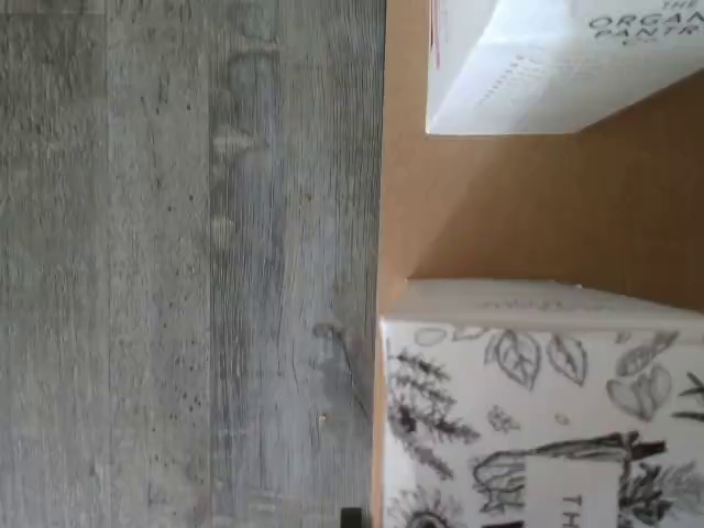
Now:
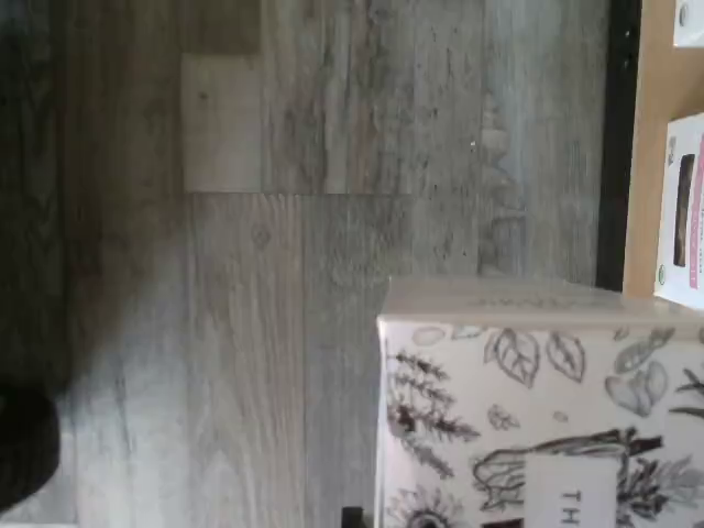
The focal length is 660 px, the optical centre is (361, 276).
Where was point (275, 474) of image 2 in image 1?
out of view
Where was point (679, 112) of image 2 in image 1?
out of view
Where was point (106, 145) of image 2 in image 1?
out of view
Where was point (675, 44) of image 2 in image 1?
out of view
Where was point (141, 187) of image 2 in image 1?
out of view
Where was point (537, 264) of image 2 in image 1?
[297, 123]
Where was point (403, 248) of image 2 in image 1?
[94, 96]
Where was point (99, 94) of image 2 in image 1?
out of view
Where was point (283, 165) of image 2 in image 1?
out of view
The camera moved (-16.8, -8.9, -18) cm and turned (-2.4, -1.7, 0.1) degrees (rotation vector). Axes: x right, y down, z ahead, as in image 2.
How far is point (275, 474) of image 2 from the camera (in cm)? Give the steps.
Same point in image 1: out of view, so can't triangulate
Depth: about 56.8 cm
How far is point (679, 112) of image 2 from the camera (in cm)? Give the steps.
Same point in image 1: out of view, so can't triangulate
Depth: about 45.6 cm
